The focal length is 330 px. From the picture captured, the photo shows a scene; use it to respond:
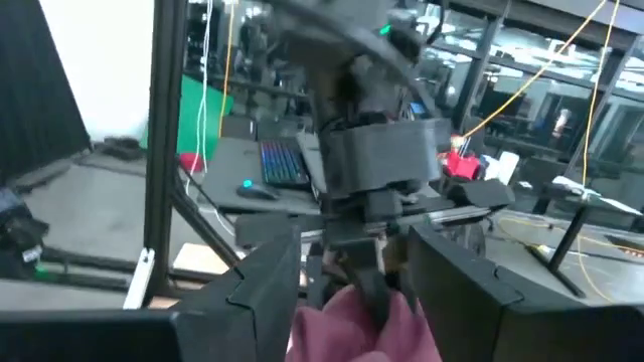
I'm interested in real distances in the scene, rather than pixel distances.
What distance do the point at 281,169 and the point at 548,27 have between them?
379.9 centimetres

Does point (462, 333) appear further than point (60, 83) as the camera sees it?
No

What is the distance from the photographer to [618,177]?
3.957 m

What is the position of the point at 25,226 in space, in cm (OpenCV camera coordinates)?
(-53.6, 8.1, 57.1)

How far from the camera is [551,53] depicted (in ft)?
11.657

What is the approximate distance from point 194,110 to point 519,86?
11.475 feet

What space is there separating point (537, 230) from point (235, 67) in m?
3.735

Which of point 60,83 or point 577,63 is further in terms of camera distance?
point 577,63

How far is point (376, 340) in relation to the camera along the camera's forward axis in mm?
197

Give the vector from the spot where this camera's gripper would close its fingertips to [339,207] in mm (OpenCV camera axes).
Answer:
(-2, -1, 106)

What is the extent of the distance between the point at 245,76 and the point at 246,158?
237.0cm

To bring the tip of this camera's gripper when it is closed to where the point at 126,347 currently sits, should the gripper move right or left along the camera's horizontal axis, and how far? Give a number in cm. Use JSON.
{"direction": "left", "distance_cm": 3.3}

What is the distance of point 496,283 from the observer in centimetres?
6.5

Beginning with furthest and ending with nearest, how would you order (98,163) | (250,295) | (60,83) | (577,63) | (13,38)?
1. (577,63)
2. (98,163)
3. (60,83)
4. (13,38)
5. (250,295)

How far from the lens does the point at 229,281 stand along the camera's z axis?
6.7 centimetres

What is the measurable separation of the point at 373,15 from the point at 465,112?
3882mm

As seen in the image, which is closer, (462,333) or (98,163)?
(462,333)

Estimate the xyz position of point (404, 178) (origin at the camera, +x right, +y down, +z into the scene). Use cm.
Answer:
(4.4, -0.2, 18.5)

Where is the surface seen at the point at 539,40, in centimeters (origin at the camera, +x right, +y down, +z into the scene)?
(232.9, -154.0, 350.9)

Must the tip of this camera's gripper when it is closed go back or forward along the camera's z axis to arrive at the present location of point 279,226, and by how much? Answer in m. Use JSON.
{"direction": "forward", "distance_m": 0.095}

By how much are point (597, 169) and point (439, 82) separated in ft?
7.450

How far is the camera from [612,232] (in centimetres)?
375.4

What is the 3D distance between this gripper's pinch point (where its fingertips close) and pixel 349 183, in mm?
92

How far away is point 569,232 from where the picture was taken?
9.343 ft

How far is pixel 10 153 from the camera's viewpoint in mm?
2193

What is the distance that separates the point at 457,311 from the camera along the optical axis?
0.074 metres

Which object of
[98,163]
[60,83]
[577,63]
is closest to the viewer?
[60,83]
